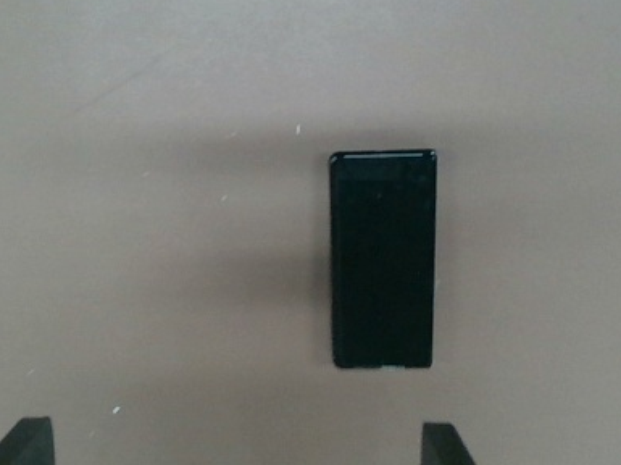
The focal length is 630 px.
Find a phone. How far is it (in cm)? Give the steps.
Location: (383, 189)
Opposite edges: (383, 152), (383, 367)
Span in pixels = 367 - 152 = 215 px
Physical span: about 15.3 cm
Distance = focal length * physical span / span in pixels = 630 * 15.3 / 215 = 44.8 cm
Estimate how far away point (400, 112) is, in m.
0.414
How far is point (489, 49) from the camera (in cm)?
40.4
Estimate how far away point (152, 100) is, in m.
0.412
